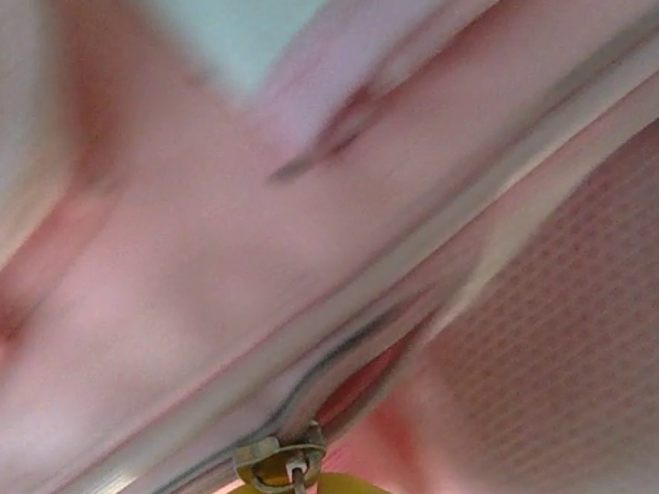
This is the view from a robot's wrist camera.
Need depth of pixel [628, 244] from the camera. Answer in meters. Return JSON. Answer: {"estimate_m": 0.116}
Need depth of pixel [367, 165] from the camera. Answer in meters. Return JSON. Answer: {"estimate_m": 0.112}
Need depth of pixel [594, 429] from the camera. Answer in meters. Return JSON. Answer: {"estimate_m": 0.116}
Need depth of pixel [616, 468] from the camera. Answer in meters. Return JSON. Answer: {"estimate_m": 0.115}
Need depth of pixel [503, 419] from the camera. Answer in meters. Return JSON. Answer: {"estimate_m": 0.119}
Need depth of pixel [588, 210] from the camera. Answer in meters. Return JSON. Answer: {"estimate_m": 0.117}
